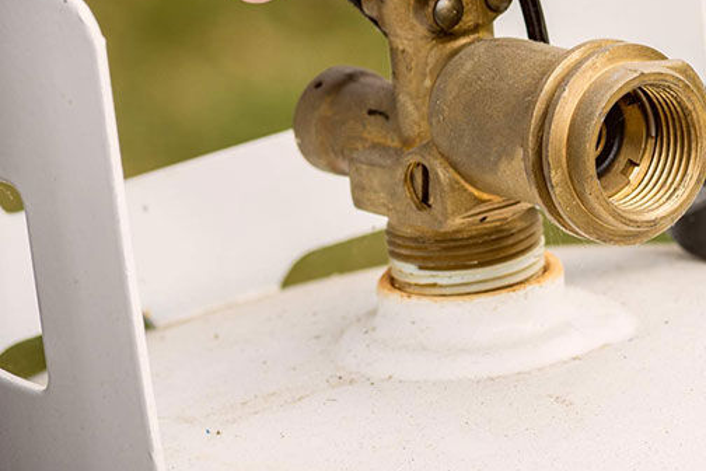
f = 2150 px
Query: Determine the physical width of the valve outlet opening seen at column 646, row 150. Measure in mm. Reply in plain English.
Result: The valve outlet opening seen at column 646, row 150 has a width of 21 millimetres.
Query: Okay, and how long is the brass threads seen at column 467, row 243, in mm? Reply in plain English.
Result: Measured end to end, the brass threads seen at column 467, row 243 is approximately 28 millimetres.
